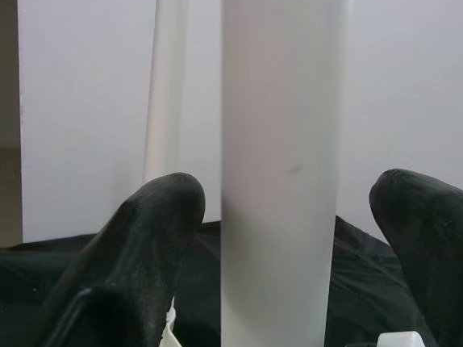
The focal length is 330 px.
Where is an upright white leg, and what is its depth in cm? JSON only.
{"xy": [282, 138], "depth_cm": 8.5}
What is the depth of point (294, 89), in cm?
8.2
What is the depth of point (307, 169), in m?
0.09
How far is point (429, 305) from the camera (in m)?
0.07
